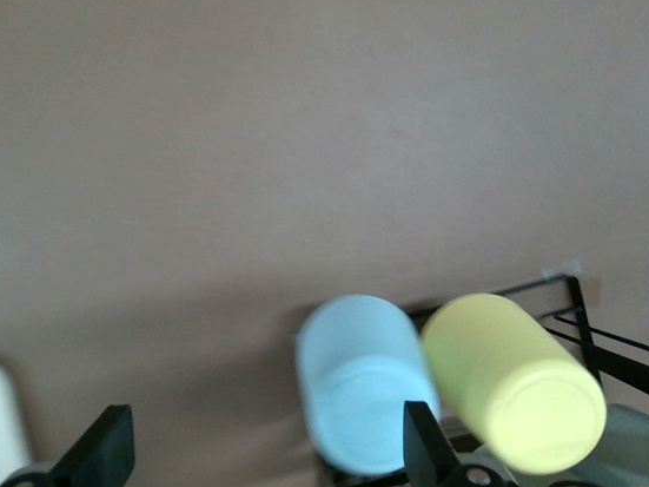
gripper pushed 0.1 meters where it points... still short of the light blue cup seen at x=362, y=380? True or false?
False.
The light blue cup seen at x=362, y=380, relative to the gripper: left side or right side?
Right.
